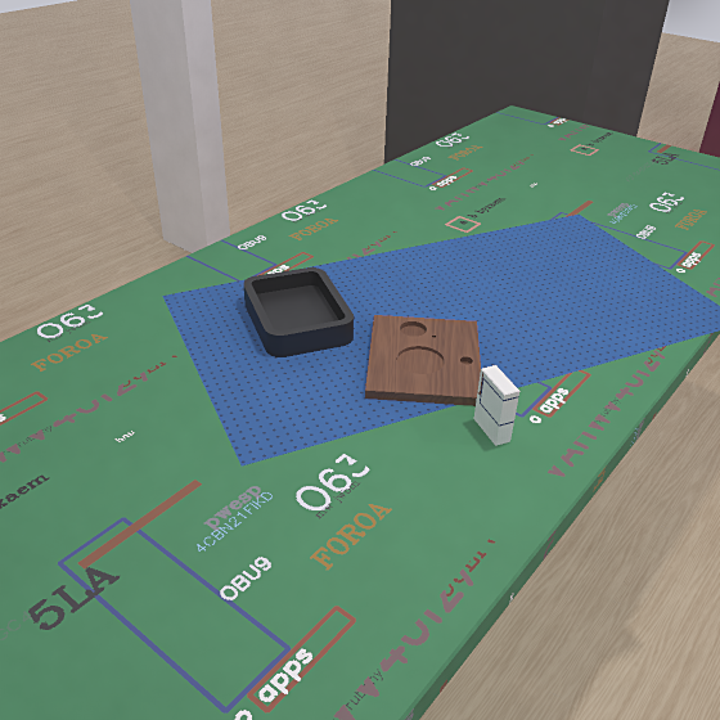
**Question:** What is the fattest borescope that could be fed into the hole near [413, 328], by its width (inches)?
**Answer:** 1.1

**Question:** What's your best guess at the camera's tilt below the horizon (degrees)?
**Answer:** 36

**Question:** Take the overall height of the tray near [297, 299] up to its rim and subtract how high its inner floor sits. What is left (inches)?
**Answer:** 0.7

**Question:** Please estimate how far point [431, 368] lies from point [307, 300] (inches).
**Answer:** 6.6

